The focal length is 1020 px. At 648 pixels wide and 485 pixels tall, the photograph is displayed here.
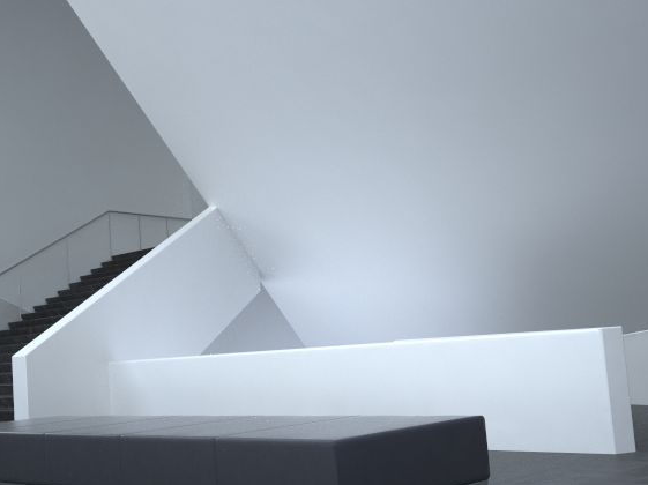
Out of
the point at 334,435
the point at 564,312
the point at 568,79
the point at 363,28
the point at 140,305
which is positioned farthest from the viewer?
the point at 140,305

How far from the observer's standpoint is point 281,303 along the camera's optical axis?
2084 centimetres

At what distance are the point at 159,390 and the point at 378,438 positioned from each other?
7.89 meters

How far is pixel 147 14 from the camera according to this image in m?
14.1

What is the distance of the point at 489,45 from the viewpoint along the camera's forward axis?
35.0 feet

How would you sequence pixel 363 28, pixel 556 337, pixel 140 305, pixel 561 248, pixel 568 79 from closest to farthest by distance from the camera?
pixel 556 337
pixel 568 79
pixel 363 28
pixel 561 248
pixel 140 305

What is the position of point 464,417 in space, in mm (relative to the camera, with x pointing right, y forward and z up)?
(962, 7069, -1196)

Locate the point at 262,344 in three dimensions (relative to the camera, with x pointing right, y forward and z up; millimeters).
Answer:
(-1528, 25516, -2542)

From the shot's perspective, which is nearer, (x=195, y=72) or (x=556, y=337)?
(x=556, y=337)

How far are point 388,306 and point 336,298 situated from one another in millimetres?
1382

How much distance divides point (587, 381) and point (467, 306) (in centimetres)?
694

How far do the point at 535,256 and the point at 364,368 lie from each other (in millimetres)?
3700

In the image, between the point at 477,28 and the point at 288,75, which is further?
the point at 288,75

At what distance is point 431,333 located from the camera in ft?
58.3

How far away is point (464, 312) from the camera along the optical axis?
16.3 meters

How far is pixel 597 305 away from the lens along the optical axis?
1384 centimetres

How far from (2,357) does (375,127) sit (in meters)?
9.24

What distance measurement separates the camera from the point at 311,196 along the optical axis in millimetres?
15999

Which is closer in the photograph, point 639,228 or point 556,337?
point 556,337

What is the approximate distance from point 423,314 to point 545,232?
181 inches

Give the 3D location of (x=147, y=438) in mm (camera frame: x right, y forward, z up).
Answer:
(-1293, 7486, -1431)

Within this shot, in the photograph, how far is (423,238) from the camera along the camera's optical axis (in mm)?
15047

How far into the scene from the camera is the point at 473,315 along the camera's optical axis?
16275mm
